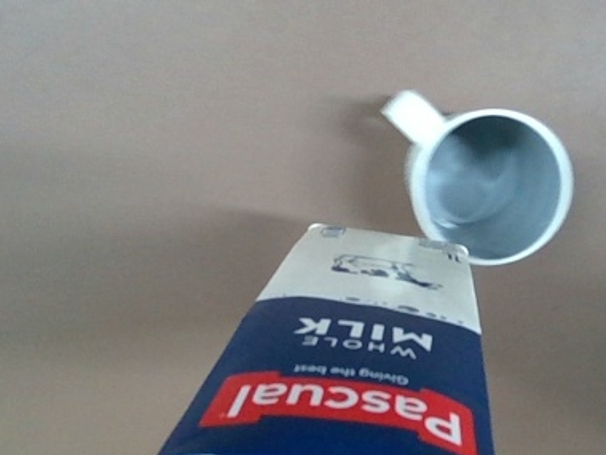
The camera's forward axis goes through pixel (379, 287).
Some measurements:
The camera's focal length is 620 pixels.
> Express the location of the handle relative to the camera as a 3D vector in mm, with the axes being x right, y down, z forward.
21, -112, 400
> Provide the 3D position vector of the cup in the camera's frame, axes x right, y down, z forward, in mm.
74, -76, 413
